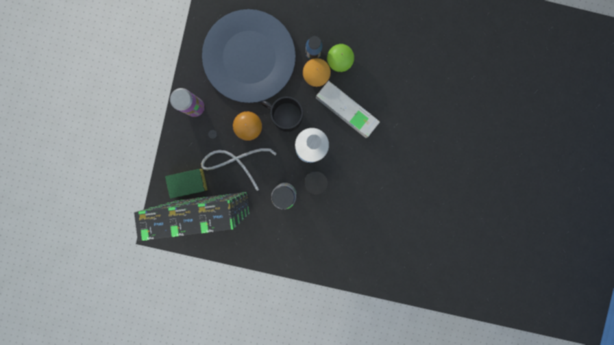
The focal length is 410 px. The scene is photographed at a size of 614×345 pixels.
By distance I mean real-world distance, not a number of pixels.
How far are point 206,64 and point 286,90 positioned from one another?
0.22 meters

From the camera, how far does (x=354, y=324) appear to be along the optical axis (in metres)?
2.02

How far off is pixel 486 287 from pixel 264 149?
72.3cm

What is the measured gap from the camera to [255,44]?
111.7 cm

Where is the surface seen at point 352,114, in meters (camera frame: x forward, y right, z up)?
(1.092, 0.120, 0.153)

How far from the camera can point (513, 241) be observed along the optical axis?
1.14 metres

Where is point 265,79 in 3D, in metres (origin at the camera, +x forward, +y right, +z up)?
(1.117, -0.112, 0.251)

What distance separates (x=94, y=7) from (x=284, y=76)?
4.571 feet

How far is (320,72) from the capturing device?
1.06 meters

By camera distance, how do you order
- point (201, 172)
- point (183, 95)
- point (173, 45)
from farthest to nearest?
1. point (173, 45)
2. point (201, 172)
3. point (183, 95)

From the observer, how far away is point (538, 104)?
1138 mm

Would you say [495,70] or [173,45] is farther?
[173,45]

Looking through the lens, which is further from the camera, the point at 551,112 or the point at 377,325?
the point at 377,325

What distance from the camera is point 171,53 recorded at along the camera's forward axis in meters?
1.99

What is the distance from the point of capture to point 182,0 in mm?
1983

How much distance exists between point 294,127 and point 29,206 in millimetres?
1619

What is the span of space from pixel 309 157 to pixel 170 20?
1433 millimetres

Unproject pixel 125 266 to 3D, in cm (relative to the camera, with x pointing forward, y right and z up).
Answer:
(199.5, -87.9, -45.5)

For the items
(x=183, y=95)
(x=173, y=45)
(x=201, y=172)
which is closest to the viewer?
(x=183, y=95)

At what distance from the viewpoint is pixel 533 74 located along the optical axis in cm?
113.7

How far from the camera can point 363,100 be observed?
1.13m

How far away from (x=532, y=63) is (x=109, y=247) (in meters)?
1.91
